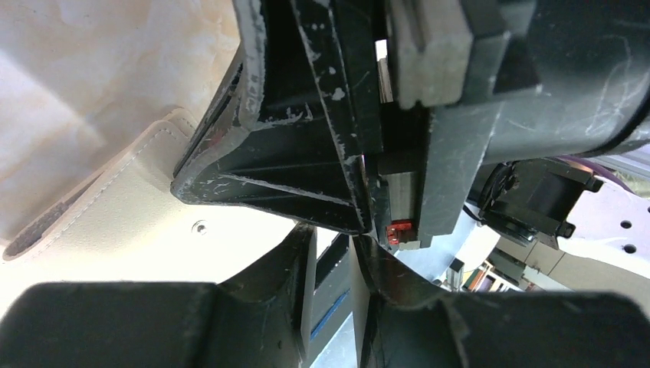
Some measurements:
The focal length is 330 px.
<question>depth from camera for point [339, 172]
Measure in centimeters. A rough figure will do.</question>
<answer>11</answer>
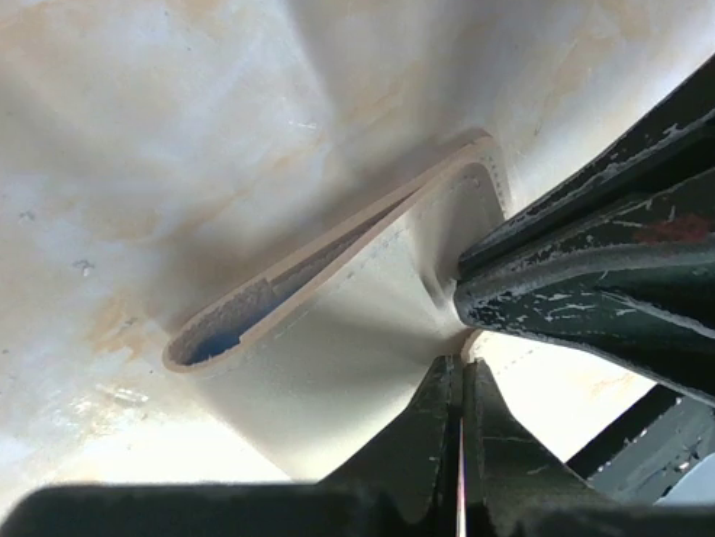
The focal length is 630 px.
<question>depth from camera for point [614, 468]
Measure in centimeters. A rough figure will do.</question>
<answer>31</answer>
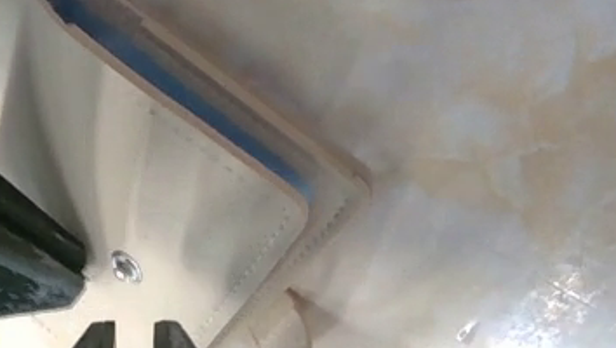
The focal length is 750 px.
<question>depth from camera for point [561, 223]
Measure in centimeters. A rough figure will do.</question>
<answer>14</answer>
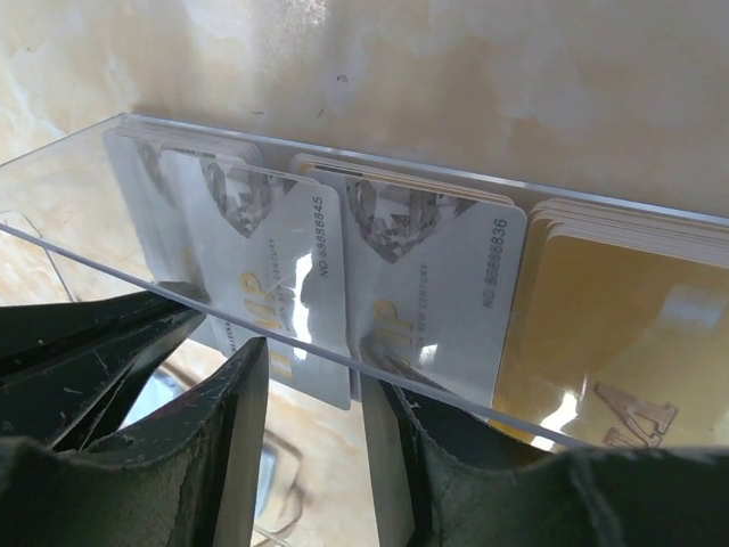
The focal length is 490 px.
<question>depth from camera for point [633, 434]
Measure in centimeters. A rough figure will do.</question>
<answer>12</answer>
